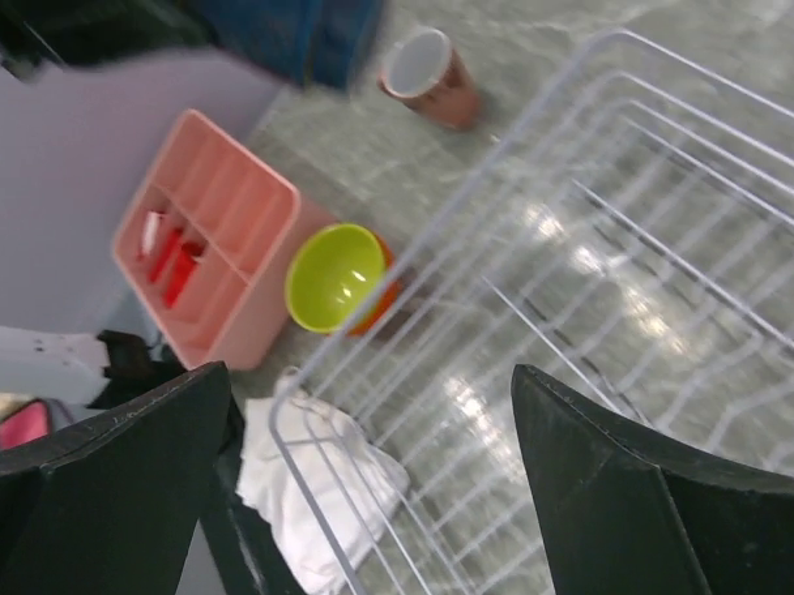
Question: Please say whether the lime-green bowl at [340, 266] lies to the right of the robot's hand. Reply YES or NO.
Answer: NO

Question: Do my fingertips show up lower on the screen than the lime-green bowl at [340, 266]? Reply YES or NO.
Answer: YES

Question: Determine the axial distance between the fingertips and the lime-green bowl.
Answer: roughly 0.296 meters

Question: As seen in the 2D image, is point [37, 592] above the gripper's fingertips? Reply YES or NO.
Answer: NO

